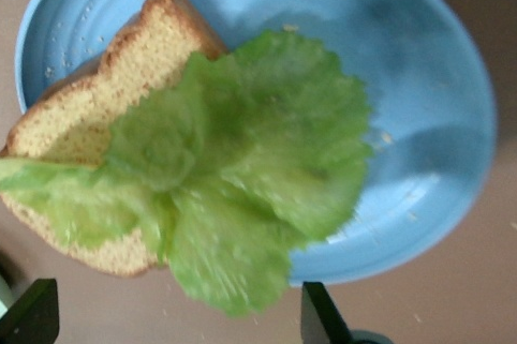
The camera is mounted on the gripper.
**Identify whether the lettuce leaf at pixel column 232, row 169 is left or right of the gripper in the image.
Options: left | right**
right

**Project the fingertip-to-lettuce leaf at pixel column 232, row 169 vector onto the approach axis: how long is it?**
9 millimetres

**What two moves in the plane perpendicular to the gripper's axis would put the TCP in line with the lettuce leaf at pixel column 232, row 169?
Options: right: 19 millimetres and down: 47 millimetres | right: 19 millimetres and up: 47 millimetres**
right: 19 millimetres and up: 47 millimetres

